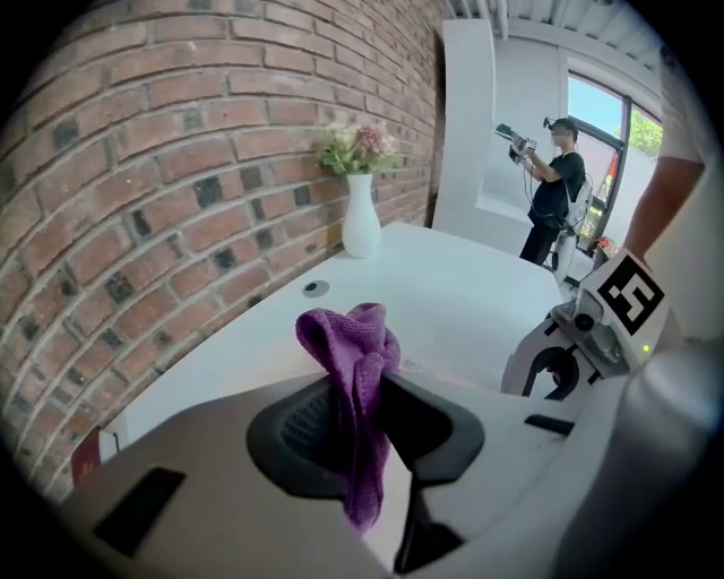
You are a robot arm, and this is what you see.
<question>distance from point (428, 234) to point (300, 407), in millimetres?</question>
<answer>approx. 618 millimetres</answer>
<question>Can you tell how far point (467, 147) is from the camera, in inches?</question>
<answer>approx. 28.8 inches</answer>
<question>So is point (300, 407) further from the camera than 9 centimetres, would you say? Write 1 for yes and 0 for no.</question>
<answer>0</answer>
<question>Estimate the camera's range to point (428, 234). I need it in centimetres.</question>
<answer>approx. 56.9 centimetres</answer>
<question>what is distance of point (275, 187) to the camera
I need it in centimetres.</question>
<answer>approx. 28.8 centimetres</answer>
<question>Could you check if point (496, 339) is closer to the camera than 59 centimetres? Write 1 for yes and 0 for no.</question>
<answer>1</answer>
